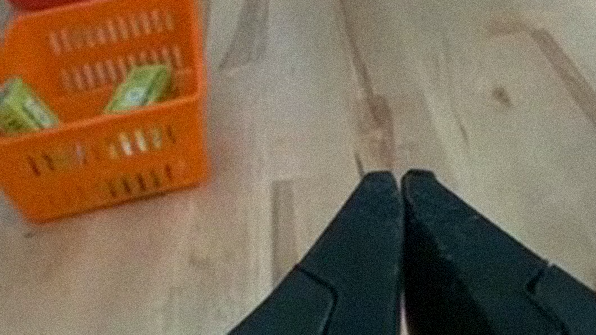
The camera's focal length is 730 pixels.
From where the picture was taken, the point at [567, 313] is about 6.6 cm away.
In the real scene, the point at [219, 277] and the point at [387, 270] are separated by 25.1 cm, point to point.
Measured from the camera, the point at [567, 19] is 45.1 cm away.
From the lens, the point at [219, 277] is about 32.0 cm away.
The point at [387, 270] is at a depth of 7.6 cm.
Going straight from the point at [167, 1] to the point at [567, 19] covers 25.6 cm.
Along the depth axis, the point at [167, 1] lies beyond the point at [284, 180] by 9.2 cm.
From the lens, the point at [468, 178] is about 34.2 cm away.
